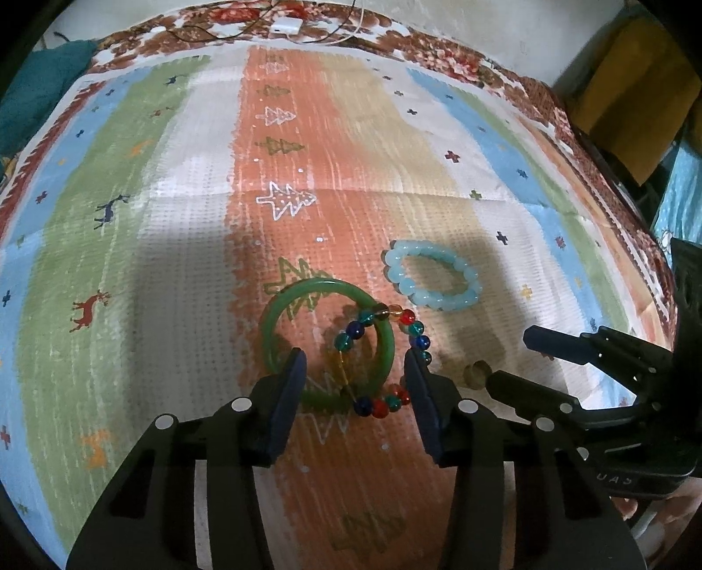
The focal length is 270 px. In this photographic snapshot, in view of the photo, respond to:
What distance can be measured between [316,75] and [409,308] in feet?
1.166

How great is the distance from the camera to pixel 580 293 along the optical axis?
24.5cm

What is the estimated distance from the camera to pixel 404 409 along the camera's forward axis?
0.452ft

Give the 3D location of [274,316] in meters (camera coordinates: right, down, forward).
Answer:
(-0.044, 0.014, 0.140)

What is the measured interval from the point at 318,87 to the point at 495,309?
0.331 meters

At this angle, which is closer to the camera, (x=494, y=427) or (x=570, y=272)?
(x=494, y=427)

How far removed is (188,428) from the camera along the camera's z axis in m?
0.066

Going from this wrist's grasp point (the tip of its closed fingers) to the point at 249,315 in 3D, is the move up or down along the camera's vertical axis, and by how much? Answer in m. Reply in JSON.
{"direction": "up", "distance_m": 0.021}

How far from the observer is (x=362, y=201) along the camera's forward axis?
19.8cm

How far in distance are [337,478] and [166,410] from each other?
3.63 inches

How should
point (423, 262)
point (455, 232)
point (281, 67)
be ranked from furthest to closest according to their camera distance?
point (281, 67)
point (455, 232)
point (423, 262)

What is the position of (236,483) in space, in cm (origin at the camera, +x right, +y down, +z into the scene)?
(-2.7, 4.4, 4.6)

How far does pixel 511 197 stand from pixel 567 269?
0.113 metres

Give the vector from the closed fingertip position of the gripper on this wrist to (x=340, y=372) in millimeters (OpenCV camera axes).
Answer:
(-8, 9, 7)

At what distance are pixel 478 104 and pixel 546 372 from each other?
567 millimetres

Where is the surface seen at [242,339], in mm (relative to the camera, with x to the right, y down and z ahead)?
(-59, 26, 130)

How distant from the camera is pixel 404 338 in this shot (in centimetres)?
15.8

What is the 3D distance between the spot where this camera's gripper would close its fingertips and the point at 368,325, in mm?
21

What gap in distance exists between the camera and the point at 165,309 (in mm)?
121

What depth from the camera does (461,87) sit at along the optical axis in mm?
476

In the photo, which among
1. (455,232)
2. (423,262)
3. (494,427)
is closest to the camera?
(494,427)

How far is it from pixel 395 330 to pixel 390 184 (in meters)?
0.129

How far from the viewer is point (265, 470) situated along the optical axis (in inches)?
4.04

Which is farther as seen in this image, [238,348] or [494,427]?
[238,348]

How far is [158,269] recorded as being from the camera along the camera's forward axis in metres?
0.129

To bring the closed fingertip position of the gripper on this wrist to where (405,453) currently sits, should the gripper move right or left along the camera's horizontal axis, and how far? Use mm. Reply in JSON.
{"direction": "right", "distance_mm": 27}

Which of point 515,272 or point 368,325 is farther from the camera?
point 515,272
